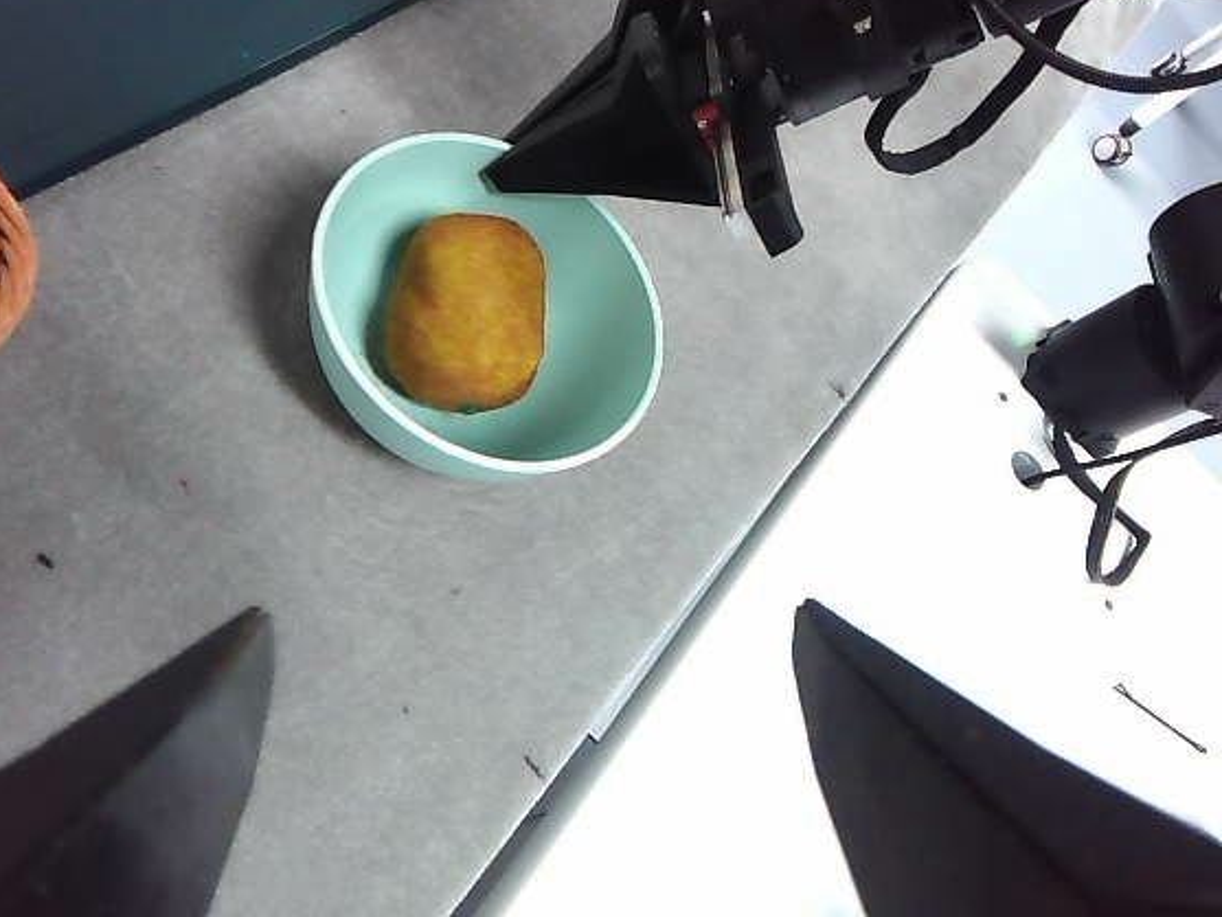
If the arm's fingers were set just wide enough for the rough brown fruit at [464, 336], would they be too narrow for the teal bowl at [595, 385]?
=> yes
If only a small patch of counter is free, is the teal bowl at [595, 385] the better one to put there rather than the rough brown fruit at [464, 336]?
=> no
